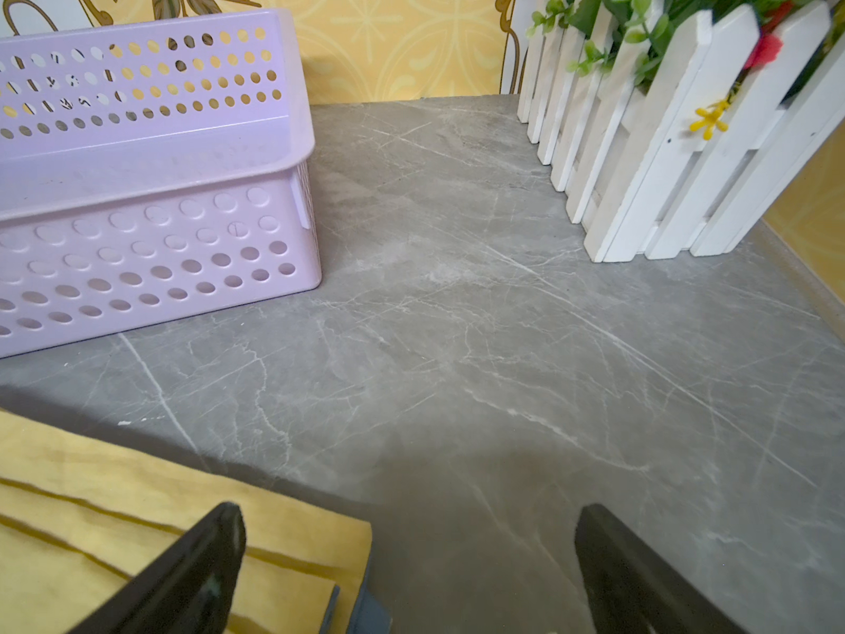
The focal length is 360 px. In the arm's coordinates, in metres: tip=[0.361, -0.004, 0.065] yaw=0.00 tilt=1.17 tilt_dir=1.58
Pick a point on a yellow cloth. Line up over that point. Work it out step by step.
Yellow cloth: at (84, 503)
Where the gripper would land: (404, 560)
Gap right in the picture ≈ -0.131 m
Gap up in the picture ≈ 0.015 m
Picture right, in the arm's axes = (cos(yaw), sin(yaw)) = (cos(0.00), sin(0.00)) = (1.000, 0.000)
Picture up, in the arm's axes = (-sin(yaw), cos(yaw)) = (0.000, 1.000)
Move = gap right * picture right + gap up * picture up = -0.131 * (1.000, 0.000) + 0.015 * (0.000, 1.000) = (-0.131, 0.015) m
Goal = tip + move = (0.361, -0.004) + (-0.131, 0.015) = (0.230, 0.011) m
Length of the move = sqrt((-0.131)^2 + 0.015^2) = 0.132 m
Already lined up (within 0.02 m)? 0.132 >= 0.02, so no
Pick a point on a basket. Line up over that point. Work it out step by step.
Basket: at (165, 126)
Where the gripper would land: (404, 560)
Gap right in the picture ≈ -0.228 m
Gap up in the picture ≈ 0.323 m
Picture right, in the arm's axes = (cos(yaw), sin(yaw)) = (cos(0.00), sin(0.00)) = (1.000, 0.000)
Picture up, in the arm's axes = (-sin(yaw), cos(yaw)) = (0.000, 1.000)
Move = gap right * picture right + gap up * picture up = -0.228 * (1.000, 0.000) + 0.323 * (0.000, 1.000) = (-0.228, 0.323) m
Goal = tip + move = (0.361, -0.004) + (-0.228, 0.323) = (0.133, 0.319) m
Length of the move = sqrt((-0.228)^2 + 0.323^2) = 0.395 m
Already lined up (within 0.02 m)? 0.395 >= 0.02, so no
